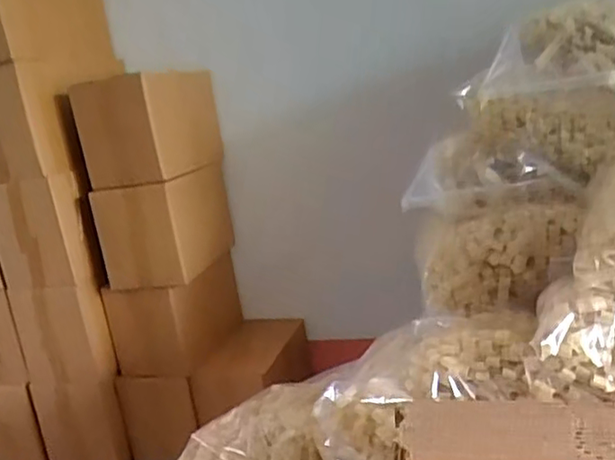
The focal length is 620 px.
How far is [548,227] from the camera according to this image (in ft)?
3.415

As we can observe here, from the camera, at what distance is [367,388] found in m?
0.846

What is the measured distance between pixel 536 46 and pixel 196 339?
3.061 ft

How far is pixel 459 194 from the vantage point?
109.1 centimetres

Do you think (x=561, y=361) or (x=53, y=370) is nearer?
(x=561, y=361)

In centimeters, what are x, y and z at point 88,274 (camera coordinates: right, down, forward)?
(-51.6, 10.5, 145.3)

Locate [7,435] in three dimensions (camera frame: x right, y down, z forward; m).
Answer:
(-0.764, 0.523, 1.570)

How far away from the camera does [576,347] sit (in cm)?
75.6

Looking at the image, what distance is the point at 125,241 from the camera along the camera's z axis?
1.454 meters

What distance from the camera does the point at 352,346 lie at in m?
1.647

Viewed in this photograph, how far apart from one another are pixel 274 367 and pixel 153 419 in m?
0.351

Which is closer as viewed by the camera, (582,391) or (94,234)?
(582,391)

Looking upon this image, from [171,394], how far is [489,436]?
38.45 inches

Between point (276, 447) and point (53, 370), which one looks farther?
point (53, 370)

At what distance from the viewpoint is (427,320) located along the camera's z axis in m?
1.089

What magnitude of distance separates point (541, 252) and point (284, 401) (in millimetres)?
505

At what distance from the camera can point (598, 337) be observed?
757mm

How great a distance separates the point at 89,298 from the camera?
1.456m

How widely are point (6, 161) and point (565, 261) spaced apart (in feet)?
3.891

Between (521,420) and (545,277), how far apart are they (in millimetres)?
417

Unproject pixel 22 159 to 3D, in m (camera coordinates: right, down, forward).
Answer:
(-0.638, -0.158, 1.382)

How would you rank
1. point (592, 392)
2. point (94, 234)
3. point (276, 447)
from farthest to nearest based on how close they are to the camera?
point (94, 234)
point (276, 447)
point (592, 392)

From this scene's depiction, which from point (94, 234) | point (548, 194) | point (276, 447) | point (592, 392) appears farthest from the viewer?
point (94, 234)
